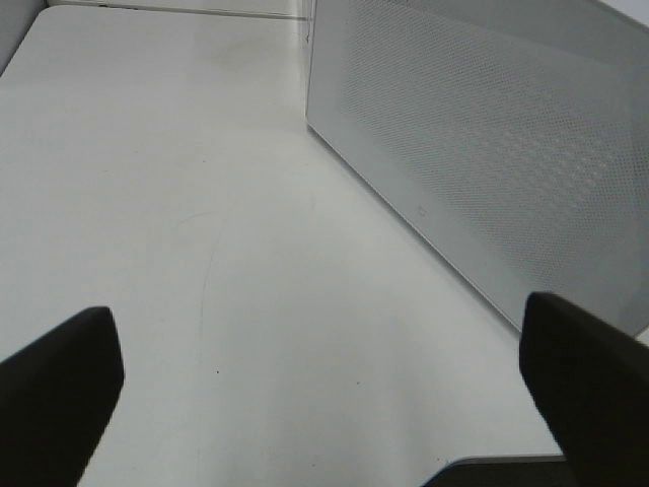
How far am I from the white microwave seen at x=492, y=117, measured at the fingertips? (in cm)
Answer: About 26.0 cm straight-line.
